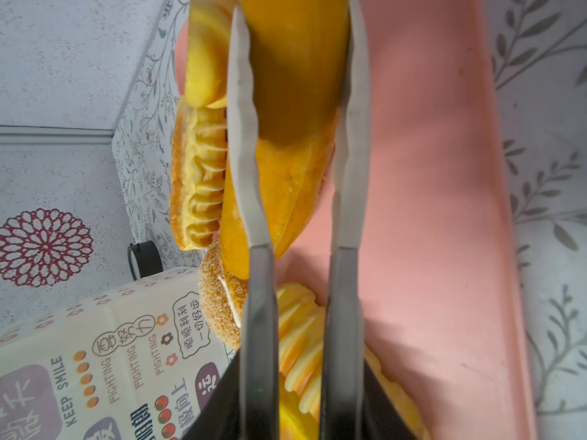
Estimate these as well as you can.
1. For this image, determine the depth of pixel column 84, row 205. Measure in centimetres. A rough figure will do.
about 65 centimetres
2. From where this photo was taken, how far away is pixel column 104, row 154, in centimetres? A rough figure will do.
about 68 centimetres
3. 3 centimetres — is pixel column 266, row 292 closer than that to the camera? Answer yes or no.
no
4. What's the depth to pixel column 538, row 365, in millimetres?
about 108 millimetres
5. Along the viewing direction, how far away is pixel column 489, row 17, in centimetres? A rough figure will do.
about 10 centimetres
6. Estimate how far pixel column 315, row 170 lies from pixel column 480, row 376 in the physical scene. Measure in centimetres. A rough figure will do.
about 13 centimetres
